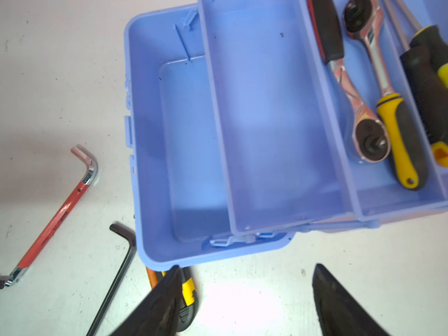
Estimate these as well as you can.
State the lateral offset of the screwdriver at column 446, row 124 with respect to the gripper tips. 6 in to the right
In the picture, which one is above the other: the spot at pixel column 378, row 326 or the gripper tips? The gripper tips
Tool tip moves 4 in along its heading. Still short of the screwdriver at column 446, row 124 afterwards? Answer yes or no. No
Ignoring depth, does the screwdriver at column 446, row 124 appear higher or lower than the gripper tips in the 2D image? Higher
